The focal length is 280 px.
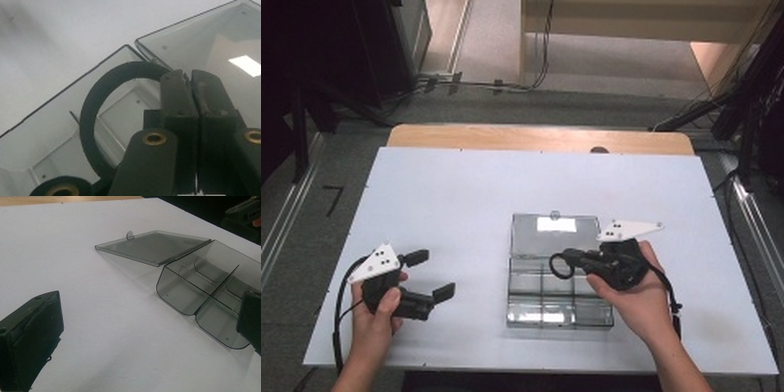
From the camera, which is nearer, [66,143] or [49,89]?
[66,143]

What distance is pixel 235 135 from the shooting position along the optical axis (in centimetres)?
7.2

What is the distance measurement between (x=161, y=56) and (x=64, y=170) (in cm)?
12.0

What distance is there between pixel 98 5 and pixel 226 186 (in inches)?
10.70

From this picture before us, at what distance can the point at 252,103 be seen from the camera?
7.77 inches

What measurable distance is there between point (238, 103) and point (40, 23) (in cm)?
22.9

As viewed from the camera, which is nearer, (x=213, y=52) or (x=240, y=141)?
(x=240, y=141)

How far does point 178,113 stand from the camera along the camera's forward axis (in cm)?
8.1

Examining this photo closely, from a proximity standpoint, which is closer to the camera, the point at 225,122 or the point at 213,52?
the point at 225,122

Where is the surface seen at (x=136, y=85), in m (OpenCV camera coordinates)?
(0.006, -0.010, 0.236)

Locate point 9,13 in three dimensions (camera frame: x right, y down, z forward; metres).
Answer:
(-0.139, -0.098, 0.349)

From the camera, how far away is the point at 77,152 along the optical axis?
218mm

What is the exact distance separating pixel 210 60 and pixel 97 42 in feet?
0.371

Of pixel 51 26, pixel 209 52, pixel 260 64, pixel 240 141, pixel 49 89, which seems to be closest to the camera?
pixel 240 141

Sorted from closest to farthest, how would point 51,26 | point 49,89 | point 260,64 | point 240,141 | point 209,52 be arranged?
1. point 240,141
2. point 260,64
3. point 209,52
4. point 49,89
5. point 51,26

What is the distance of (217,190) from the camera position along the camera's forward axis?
0.259 feet

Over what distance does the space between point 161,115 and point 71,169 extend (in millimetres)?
146

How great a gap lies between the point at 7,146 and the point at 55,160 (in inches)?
1.46

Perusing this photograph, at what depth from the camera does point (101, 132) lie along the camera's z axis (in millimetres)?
221

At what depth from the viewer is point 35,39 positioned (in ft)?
1.017

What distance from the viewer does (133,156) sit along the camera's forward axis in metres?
0.068

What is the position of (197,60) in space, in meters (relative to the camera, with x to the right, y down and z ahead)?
(0.057, -0.031, 0.233)

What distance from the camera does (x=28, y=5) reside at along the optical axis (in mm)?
348
